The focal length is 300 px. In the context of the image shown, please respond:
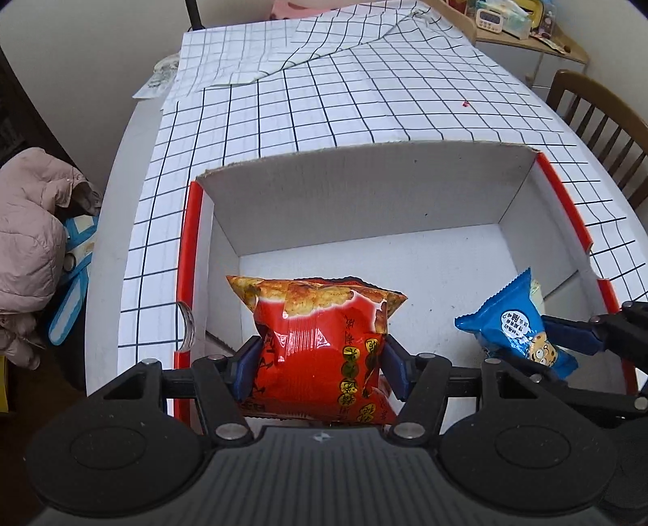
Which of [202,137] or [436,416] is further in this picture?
[202,137]

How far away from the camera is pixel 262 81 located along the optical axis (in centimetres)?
45.0

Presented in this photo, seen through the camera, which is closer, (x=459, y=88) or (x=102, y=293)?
(x=102, y=293)

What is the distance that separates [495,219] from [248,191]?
24.6 centimetres

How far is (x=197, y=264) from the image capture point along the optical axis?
175mm

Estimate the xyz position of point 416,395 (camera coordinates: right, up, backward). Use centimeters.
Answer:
(2.6, -3.4, -7.4)

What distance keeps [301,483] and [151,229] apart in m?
0.346

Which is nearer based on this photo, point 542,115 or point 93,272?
point 93,272

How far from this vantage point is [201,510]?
0.036 meters

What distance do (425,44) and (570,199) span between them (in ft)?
1.875

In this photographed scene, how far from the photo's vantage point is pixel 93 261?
0.306 m

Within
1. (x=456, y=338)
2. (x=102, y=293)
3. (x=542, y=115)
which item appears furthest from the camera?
(x=542, y=115)

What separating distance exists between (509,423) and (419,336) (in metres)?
0.193

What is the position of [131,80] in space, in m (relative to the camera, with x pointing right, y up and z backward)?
(-0.578, 0.578, -0.656)

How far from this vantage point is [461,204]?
254mm

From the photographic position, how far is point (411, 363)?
0.105m

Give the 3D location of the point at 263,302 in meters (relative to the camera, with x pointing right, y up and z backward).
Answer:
(-0.025, -0.014, -0.132)

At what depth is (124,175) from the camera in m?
0.373

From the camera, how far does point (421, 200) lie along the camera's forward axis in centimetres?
24.7

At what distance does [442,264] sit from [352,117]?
243 millimetres

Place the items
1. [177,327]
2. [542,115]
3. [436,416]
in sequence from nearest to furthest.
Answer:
[436,416]
[177,327]
[542,115]

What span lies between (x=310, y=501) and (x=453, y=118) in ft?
1.536

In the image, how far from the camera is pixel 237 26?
20.93 inches
